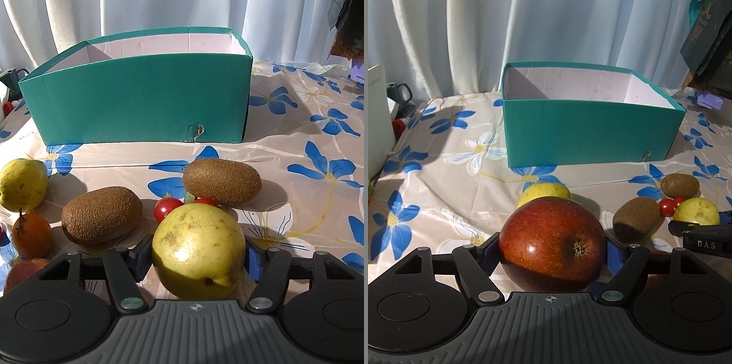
**Question:** Please tell me the depth of the small orange fruit near (31, 235) as seen from the camera. Report lengths in cm.
**Answer:** 14.8 cm

**Question:** Please tell me the depth of the yellow pear near (198, 248) as seen from the camera. Report lengths in cm.
**Answer:** 10.2 cm

**Question:** Please tell me the depth of the spot at (133, 39) as seen from the camera. Report lengths in cm.
**Answer:** 34.0 cm

**Question:** Please tell me the depth of the spot at (127, 6) as seen from the camera. Report lengths in cm.
**Answer:** 36.8 cm

**Question:** Please tell me the depth of the spot at (184, 258) as seen from the camera. Report lengths in cm.
**Answer:** 10.2 cm

**Question:** Please tell me the depth of the spot at (81, 18) as seen from the camera. Report lengths in cm.
**Answer:** 37.2 cm

**Question:** From this vantage point, how far off is the spot at (88, 121) (cm)?
**Answer:** 24.7 cm

**Question:** Say the depth of the spot at (301, 268). Report lengths in cm.
**Answer:** 7.9 cm

